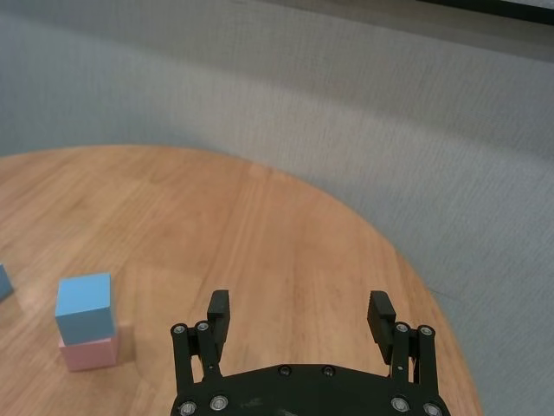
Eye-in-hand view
### Camera-to-spot at pixel x=428, y=254 range?
Estimated at 48.4 cm.

### How much depth separates the spot at pixel x=169, y=371 from the spot at pixel x=515, y=385?
It's 29.9 cm farther away.

### distance from camera to the spot at pixel x=523, y=290?
Depth: 45.7 cm.

### The spot at pixel x=169, y=371 and the spot at pixel x=515, y=385: distance?
Around 57.1 cm.

### What is the true 3D distance from the spot at pixel x=39, y=212 to the spot at pixel x=80, y=322?
They're about 20.8 cm apart.

### Tell me how far into the scene the spot at pixel x=129, y=336 sits, measured from the camera.
That's 25.9 cm.

### What's the camera depth reading for the spot at pixel x=39, y=212?
About 35.6 cm.

### Judge whether the spot at pixel x=80, y=322 lies more than 30 cm away from the camera.
No

